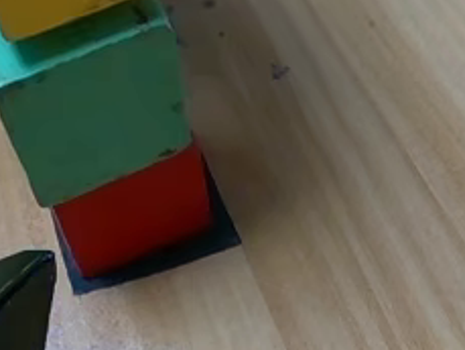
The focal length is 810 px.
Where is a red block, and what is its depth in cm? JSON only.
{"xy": [147, 212], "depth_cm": 20.6}
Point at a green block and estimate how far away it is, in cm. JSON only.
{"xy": [88, 92], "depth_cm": 16.4}
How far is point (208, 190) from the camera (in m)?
0.231
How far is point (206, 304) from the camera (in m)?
0.211
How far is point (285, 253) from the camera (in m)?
0.218
